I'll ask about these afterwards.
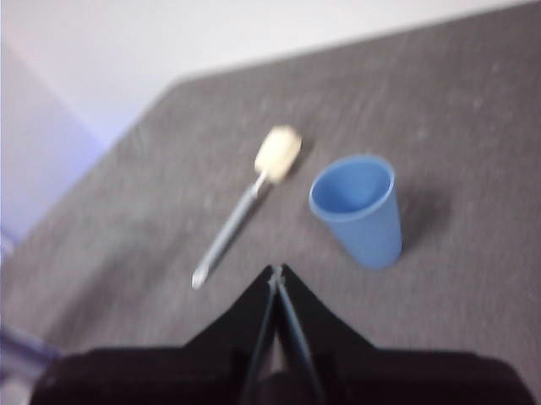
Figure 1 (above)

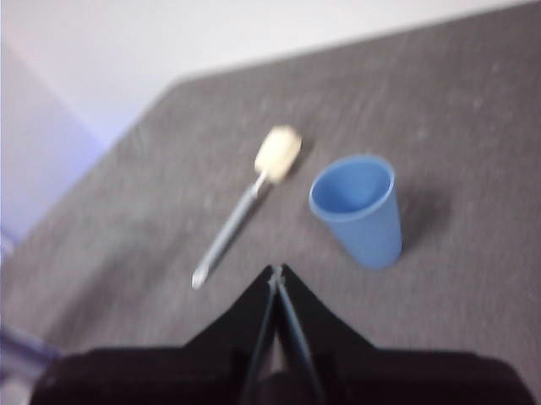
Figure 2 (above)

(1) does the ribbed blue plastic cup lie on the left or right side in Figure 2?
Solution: Right.
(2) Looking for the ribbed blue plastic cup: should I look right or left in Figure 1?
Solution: Right.
